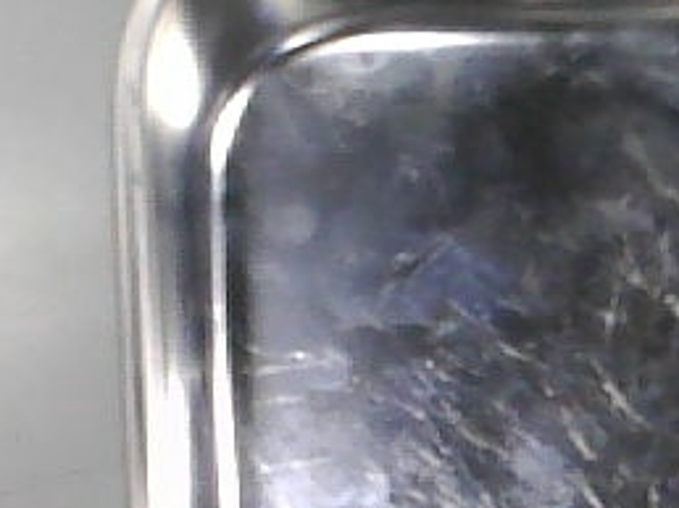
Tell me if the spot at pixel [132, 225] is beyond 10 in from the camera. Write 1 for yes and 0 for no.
0
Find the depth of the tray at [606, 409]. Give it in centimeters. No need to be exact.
15 cm
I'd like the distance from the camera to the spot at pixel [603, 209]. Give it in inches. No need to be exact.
6 in
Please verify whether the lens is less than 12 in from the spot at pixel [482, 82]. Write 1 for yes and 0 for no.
1
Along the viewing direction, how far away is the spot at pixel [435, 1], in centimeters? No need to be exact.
16 cm
